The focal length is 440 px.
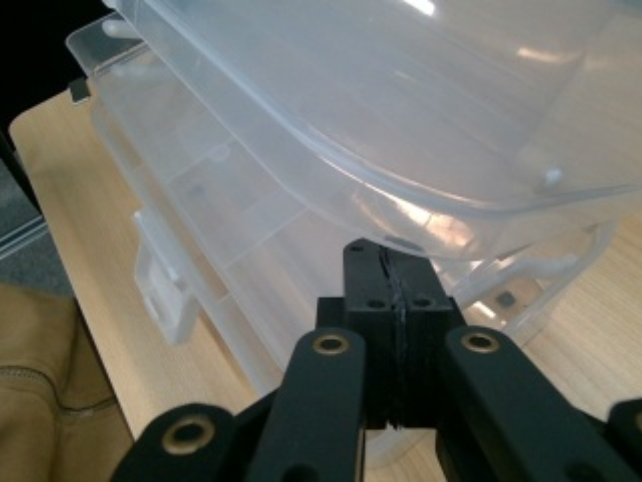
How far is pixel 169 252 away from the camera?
9.47 inches

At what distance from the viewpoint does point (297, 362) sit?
2.66 inches

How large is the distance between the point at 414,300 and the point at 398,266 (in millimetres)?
19

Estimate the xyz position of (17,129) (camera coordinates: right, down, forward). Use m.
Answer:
(-0.347, -0.127, 0.514)

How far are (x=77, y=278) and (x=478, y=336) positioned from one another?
0.384 meters

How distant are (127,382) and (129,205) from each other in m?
0.173

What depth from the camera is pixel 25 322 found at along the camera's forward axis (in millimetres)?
331

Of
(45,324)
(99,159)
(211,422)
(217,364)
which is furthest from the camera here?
(99,159)

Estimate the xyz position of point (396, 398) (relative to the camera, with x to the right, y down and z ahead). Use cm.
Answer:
(1.5, 3.1, 8.4)

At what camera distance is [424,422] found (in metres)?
0.082

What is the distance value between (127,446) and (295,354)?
0.961ft

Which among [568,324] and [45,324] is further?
[45,324]

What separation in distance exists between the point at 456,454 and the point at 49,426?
0.298 meters

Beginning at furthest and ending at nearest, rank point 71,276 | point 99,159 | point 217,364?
1. point 99,159
2. point 71,276
3. point 217,364

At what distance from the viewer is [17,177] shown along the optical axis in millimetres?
496

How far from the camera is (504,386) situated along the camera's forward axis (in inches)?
2.32

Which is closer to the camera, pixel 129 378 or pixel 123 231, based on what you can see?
pixel 129 378

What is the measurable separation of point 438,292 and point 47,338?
334 millimetres

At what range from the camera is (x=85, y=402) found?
32.7cm

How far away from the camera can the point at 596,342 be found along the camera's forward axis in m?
0.262

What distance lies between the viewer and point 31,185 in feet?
1.584

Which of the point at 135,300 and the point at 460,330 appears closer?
the point at 460,330

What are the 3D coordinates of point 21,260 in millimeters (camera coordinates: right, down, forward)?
(-833, 53, 1249)
